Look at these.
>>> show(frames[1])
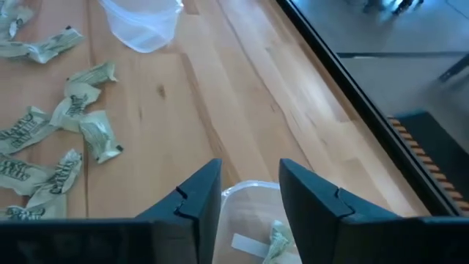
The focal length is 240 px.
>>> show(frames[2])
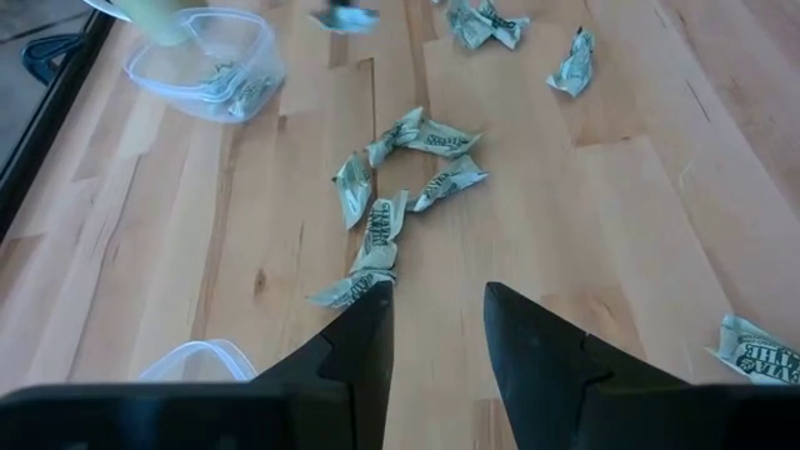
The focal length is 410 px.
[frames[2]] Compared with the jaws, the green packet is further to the right in the image.
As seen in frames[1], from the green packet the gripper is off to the right.
